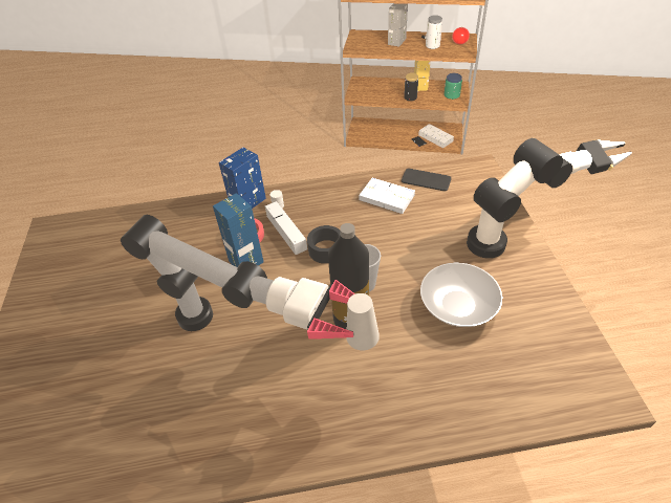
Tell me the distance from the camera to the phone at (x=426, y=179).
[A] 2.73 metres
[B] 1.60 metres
B
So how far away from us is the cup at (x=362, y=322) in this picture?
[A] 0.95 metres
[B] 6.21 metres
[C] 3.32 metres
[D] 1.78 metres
A
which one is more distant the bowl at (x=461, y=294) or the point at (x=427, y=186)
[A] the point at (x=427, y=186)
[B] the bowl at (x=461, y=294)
A
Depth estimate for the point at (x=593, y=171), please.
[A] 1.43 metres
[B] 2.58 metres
A
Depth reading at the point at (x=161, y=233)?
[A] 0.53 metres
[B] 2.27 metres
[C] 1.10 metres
C
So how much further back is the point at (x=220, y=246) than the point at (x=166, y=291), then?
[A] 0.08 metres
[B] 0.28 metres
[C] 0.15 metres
B
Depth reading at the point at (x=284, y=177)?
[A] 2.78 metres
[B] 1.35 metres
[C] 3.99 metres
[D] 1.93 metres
A
